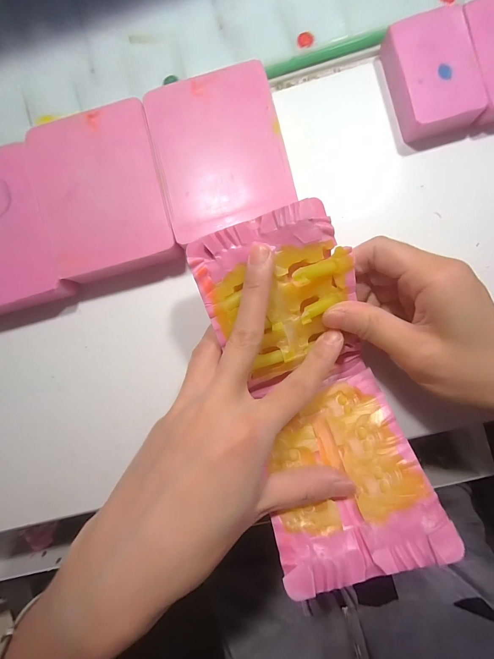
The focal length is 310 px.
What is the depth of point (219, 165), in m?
0.19
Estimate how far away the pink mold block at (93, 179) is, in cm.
20.4
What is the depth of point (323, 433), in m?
0.14
